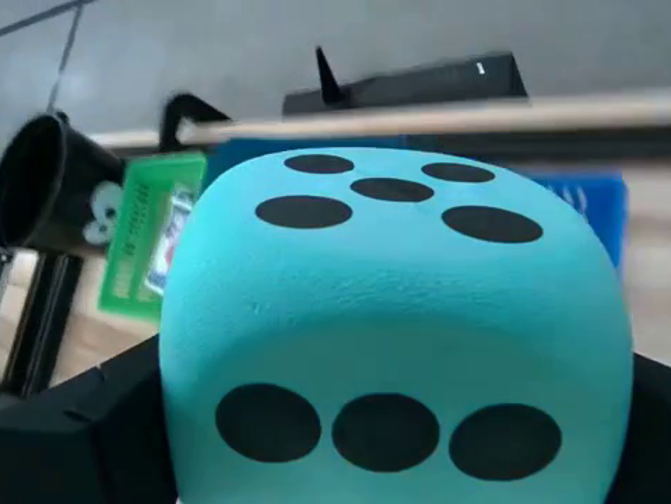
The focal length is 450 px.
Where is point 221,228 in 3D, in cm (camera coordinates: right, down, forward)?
(-1.8, -0.4, 7.2)

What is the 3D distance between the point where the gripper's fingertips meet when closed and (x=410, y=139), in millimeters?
258

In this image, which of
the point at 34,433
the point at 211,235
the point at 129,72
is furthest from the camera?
the point at 129,72

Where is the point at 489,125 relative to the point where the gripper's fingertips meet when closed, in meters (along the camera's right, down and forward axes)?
(0.097, -0.107, 0.206)

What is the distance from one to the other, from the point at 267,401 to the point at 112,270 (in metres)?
0.436

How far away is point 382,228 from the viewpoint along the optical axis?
7.0 centimetres

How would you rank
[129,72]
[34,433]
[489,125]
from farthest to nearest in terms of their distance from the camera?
[129,72]
[489,125]
[34,433]

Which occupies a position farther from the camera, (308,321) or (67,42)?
(67,42)

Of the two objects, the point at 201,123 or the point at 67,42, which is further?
the point at 67,42

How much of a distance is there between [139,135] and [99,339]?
0.788ft

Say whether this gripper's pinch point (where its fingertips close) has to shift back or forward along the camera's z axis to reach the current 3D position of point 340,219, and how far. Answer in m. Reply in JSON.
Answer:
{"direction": "back", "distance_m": 0.037}

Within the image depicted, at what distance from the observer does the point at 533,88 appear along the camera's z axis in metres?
1.185

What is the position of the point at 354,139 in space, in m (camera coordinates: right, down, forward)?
(0.013, -0.079, 0.322)

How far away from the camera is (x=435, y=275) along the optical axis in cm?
6.2

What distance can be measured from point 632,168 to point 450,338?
0.283m

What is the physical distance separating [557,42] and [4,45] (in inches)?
131.80

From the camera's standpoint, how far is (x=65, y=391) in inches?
2.58

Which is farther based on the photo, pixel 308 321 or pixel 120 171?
pixel 120 171

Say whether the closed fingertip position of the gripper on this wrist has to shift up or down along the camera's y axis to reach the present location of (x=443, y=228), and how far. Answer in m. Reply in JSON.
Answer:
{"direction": "up", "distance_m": 0.022}

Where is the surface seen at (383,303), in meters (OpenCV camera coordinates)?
(0.006, 0.007, 0.060)

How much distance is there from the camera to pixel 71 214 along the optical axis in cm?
43.1

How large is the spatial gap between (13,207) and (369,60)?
122.7cm

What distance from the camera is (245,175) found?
9.3 cm

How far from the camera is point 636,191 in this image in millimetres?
276

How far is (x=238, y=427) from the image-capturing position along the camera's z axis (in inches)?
2.58

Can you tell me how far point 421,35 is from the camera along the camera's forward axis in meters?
1.393

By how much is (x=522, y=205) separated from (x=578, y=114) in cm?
25.2
